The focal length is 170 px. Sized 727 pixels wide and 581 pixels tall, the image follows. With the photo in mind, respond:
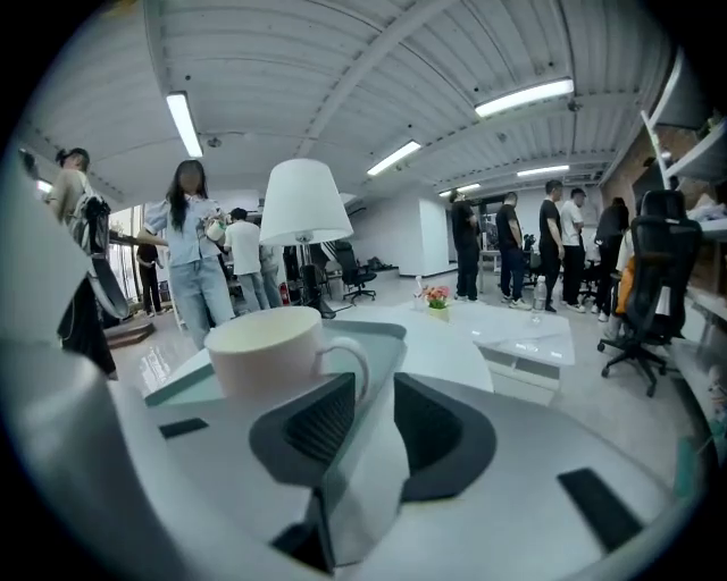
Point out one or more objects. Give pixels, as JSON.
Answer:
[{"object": "green tray", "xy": [384, 331]}]

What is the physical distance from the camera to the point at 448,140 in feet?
7.846

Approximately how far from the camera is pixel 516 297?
192.9 cm

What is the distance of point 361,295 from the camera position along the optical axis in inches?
142.23

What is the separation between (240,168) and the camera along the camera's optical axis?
2.589 m

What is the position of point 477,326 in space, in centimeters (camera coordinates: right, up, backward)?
(54.6, -18.5, -76.4)

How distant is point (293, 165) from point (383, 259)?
6045mm

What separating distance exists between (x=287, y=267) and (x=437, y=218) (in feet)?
17.608

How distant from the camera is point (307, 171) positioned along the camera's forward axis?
294mm

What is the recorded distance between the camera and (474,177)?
3.872 meters

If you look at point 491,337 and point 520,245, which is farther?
point 520,245

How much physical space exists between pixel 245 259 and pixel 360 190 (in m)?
3.932

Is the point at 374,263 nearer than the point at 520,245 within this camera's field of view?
No

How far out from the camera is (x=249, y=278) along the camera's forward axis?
2308mm

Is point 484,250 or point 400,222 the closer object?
point 484,250

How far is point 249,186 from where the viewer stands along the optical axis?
9.972ft

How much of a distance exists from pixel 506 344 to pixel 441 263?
18.428 ft

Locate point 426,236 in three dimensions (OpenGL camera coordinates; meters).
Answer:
(1.803, 1.642, -5.049)
